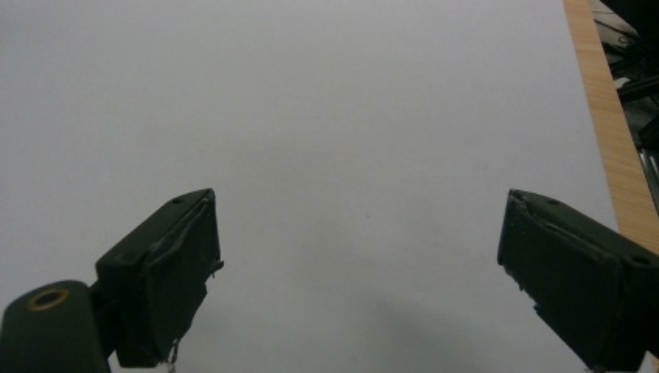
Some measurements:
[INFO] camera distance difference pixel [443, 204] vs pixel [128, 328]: 10.1 centimetres
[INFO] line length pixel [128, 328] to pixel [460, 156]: 16.8 centimetres
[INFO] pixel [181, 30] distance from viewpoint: 23.3 centimetres
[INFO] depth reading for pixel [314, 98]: 20.1 centimetres
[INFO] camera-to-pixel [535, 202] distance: 8.2 centimetres
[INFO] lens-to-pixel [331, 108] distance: 19.8 centimetres
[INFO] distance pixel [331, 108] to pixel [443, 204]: 8.4 centimetres
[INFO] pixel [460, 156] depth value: 18.4 centimetres
